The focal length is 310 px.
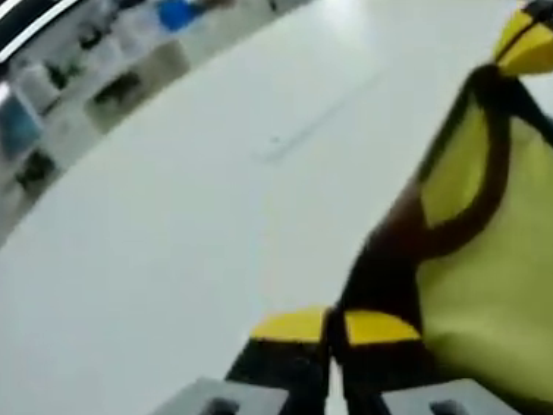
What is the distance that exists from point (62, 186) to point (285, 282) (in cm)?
71.3

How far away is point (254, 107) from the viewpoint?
502 mm

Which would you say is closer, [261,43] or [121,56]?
[261,43]

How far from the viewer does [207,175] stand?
0.420 metres

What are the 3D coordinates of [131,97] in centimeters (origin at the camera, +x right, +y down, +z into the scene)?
(-207.7, -144.1, 383.0)

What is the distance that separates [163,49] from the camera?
2150 mm

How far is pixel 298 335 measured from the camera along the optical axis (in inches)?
3.63

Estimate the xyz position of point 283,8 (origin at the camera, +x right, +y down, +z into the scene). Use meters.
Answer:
(0.002, -1.594, 2.159)

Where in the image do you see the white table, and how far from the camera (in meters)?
[173, 214], 0.395 meters

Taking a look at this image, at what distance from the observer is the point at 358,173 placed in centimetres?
31.2

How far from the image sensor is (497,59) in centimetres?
14.6

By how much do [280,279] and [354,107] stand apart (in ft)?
0.830

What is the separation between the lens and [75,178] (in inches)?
26.40

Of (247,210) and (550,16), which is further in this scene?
(247,210)

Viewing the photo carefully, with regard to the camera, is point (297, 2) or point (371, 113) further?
point (297, 2)

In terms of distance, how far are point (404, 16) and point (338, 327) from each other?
2.335ft

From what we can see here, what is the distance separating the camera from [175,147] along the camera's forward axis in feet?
1.711

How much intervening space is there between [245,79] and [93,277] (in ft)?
1.536
